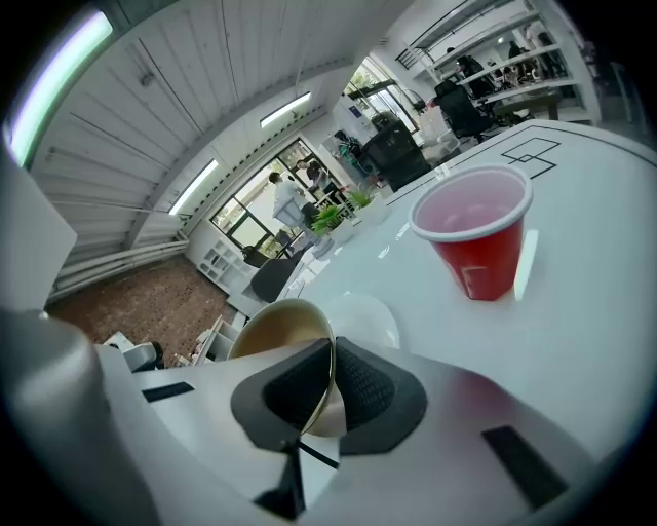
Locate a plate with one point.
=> (373,312)
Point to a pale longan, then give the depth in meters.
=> I can't find the pale longan in this picture.
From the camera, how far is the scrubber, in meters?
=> The camera can't see the scrubber from here.
